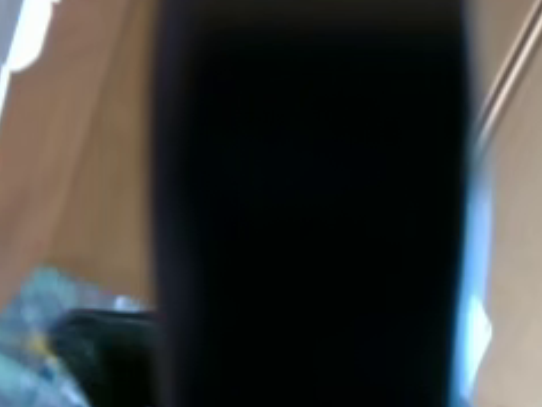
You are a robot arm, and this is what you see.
<question>In three-dimensional space, how far apart are the spot at pixel 58,174 and the spot at pixel 35,348? Answer in a sentence.</question>
<answer>Measured point to point, the spot at pixel 58,174 and the spot at pixel 35,348 are 31.8 cm apart.</answer>
<question>What is the distance between the camera and the spot at pixel 106,60? Answer in a sentence.</question>
<answer>Along the camera's viewing axis, the spot at pixel 106,60 is 85.7 cm out.</answer>
<question>How much distance separates the camera from the spot at pixel 58,174? Answer in a sentence.</question>
<answer>Relative to the camera, the spot at pixel 58,174 sits at a depth of 85.1 cm.</answer>
<question>What's the depth to the spot at pixel 527,74? Answer in a sentence.</question>
<answer>The range from the camera to the spot at pixel 527,74 is 86.1 cm.</answer>
<question>For this image, determine the depth of the spot at pixel 35,348. Answer in a sentence.</question>
<answer>From the viewpoint of this photo, the spot at pixel 35,348 is 104.8 cm away.</answer>
<question>What's the depth of the spot at pixel 104,385 in this frame? Answer in a sentence.</question>
<answer>Measured from the camera, the spot at pixel 104,385 is 32.5 cm away.</answer>
